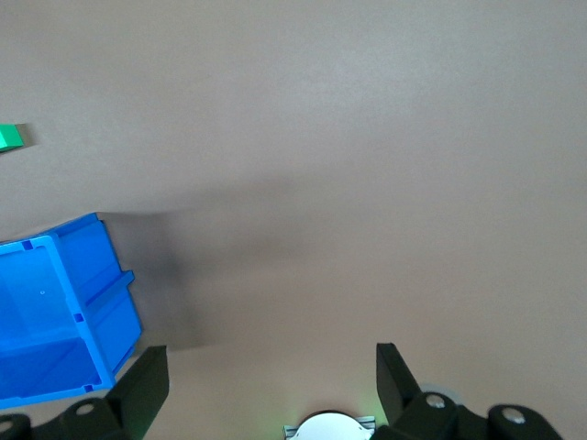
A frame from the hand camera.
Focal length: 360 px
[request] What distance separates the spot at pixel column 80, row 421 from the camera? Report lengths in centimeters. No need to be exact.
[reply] approximately 10 cm
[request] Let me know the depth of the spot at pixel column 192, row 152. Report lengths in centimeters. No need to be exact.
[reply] approximately 58 cm
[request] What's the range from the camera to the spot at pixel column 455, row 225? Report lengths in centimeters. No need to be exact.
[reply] approximately 59 cm
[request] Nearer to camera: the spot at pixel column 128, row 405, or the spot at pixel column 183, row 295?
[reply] the spot at pixel column 128, row 405
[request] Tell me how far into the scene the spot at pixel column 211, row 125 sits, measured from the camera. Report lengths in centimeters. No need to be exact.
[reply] approximately 56 cm
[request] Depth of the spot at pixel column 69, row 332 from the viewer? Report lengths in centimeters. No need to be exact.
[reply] approximately 66 cm
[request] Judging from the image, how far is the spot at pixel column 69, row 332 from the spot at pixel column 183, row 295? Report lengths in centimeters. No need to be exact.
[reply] approximately 23 cm
